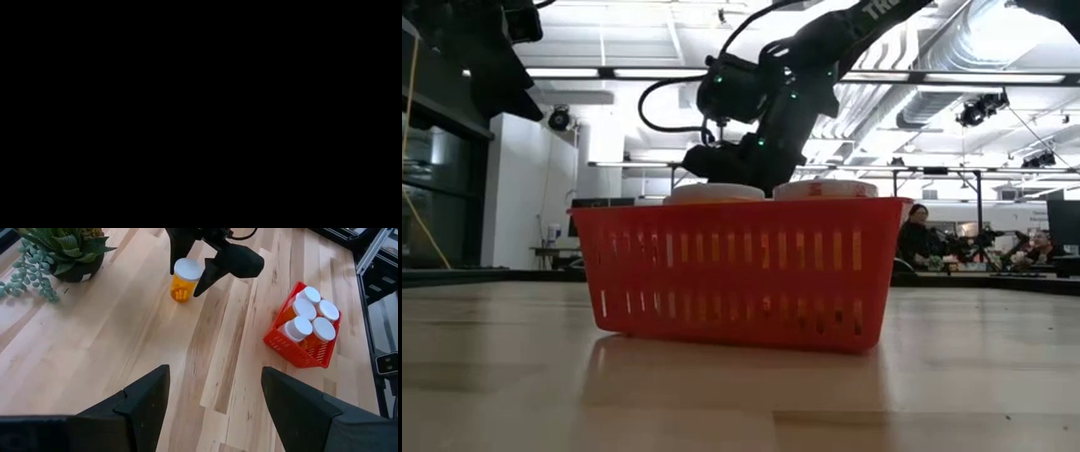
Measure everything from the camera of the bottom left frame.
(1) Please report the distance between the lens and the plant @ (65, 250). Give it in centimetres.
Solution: Maybe 23.3 centimetres.
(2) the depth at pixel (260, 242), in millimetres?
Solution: About 520 millimetres from the camera.
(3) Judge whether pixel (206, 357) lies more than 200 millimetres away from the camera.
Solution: Yes.
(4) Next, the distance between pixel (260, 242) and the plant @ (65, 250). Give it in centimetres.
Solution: Around 45.1 centimetres, point to point.
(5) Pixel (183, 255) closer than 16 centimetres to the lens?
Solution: No.
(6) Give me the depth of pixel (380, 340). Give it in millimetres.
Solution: It's about 483 millimetres away.
